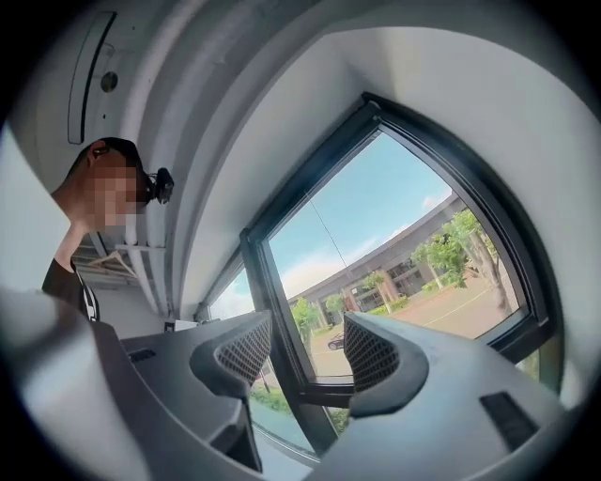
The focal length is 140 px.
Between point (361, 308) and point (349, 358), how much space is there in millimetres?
374

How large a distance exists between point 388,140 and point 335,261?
1.528 ft

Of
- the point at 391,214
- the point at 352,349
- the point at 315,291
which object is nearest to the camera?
the point at 352,349

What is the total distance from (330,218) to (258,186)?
316 millimetres

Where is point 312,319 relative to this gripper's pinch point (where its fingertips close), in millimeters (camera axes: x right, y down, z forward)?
(46, 251, 417)

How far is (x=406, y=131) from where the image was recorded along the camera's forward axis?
0.941ft

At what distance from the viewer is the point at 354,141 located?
0.417m

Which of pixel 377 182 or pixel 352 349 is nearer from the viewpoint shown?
pixel 352 349

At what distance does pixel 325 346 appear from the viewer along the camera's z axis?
46.6cm

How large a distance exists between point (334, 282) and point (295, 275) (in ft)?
0.599

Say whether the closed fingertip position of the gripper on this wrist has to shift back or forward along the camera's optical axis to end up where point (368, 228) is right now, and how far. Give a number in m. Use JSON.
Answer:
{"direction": "forward", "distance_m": 0.320}

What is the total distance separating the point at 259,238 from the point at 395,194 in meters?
0.609

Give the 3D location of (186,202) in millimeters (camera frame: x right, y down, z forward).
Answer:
(-650, -230, 650)

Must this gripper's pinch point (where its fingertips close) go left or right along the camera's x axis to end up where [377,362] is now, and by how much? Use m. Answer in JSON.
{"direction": "right", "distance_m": 0.050}

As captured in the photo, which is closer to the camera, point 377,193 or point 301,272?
point 377,193

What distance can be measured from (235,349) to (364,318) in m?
0.087

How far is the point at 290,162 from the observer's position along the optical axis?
50.0 centimetres

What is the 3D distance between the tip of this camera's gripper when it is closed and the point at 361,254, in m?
0.385

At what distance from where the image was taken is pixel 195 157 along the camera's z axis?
497 mm

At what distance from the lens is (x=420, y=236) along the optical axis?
327 millimetres

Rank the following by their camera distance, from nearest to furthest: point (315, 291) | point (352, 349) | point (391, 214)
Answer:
point (352, 349) → point (391, 214) → point (315, 291)

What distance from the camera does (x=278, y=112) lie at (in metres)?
0.337

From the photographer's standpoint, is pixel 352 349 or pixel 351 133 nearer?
pixel 352 349

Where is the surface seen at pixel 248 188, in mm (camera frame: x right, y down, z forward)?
(-217, -222, 530)

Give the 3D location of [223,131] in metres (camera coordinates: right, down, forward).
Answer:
(-0.335, -0.477, 0.468)

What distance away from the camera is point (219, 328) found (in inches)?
2.90

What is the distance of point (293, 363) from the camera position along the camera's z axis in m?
0.462
